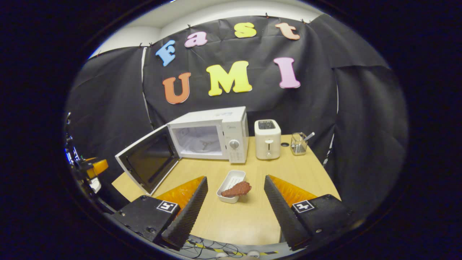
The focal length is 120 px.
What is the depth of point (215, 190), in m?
0.40
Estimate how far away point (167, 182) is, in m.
0.44
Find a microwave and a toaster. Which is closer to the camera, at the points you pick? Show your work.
Microwave: pixel (206, 134), depth ~ 69.7 cm
Toaster: pixel (267, 128), depth ~ 57.3 cm
Comparison: 57.3 < 69.7
Closer: toaster
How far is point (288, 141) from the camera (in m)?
0.71
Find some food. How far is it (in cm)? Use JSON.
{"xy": [239, 190], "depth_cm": 30.5}
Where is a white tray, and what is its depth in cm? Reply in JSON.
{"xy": [236, 175], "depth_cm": 45.2}
